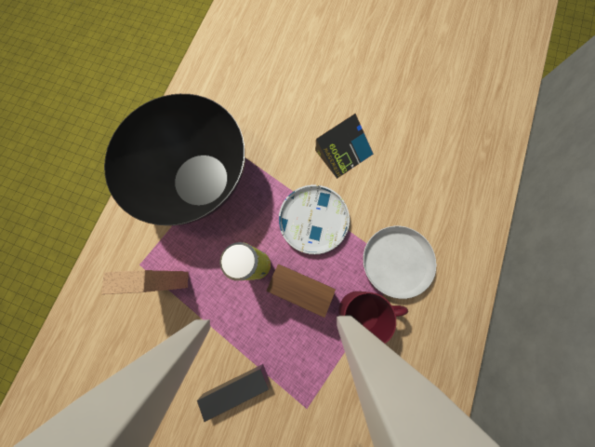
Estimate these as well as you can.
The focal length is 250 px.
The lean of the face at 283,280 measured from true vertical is 90 degrees.
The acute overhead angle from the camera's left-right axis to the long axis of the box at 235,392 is 25 degrees.
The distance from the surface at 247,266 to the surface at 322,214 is 7.8in.
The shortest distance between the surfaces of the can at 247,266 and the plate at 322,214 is 1.8in.
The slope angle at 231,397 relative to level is 0 degrees.
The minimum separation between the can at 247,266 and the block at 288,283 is 0.8in.
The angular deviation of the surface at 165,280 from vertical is 0 degrees.
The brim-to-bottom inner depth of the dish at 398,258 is 0.8in.
